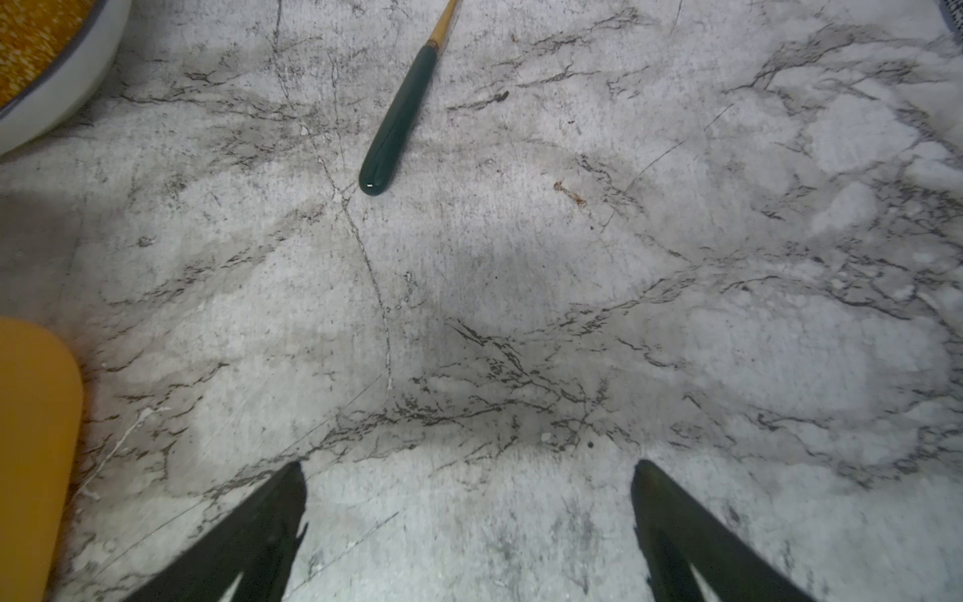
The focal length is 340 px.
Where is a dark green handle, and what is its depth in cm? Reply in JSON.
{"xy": [382, 157], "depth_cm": 17.0}
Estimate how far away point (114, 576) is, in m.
0.140
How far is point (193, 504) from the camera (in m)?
0.145
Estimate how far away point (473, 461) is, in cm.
14.8
